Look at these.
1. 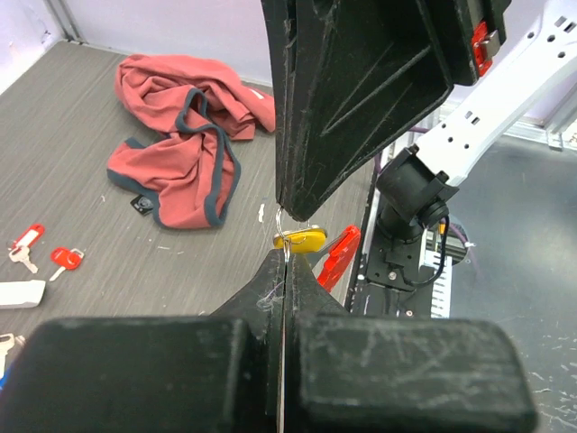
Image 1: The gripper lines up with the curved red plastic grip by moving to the right.
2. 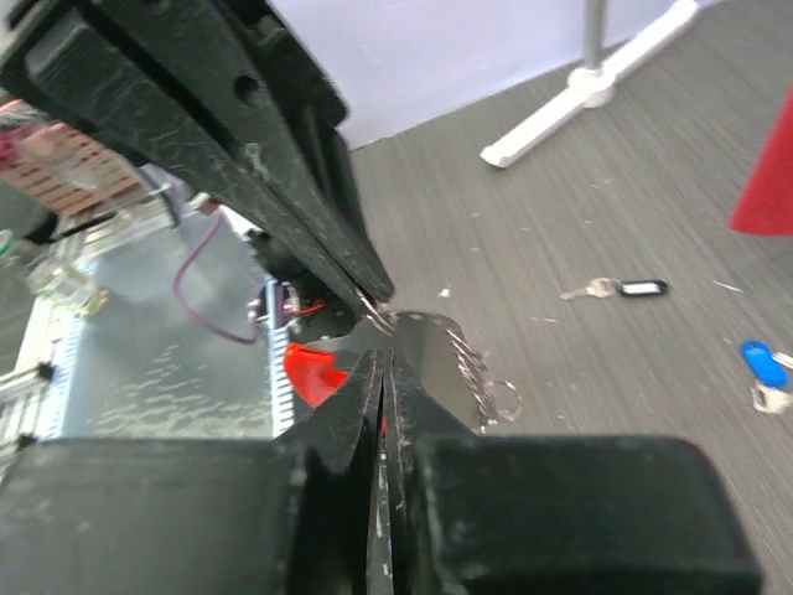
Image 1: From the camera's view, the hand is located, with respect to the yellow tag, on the left.
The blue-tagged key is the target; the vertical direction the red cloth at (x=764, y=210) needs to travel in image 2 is down.
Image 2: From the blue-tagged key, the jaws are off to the left as seen in the photo.
